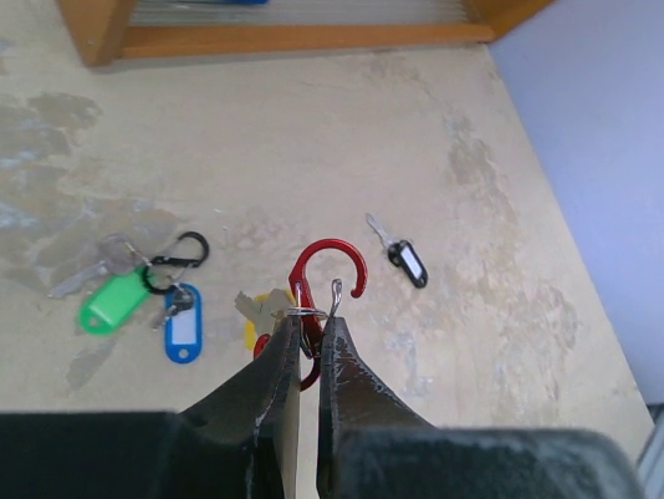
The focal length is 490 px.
Distance from point (348, 300) to point (229, 263), in cm? Roughly is fine. Digits only. -> 10
quick q: point (469, 307) farther from cam than point (144, 9)? (yes/no) -> Yes
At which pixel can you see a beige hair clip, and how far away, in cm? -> No beige hair clip visible
Give the pixel coordinates of the black clip. -> (183, 254)
The black-tagged key is less than 80cm from camera, true? (yes/no) -> Yes
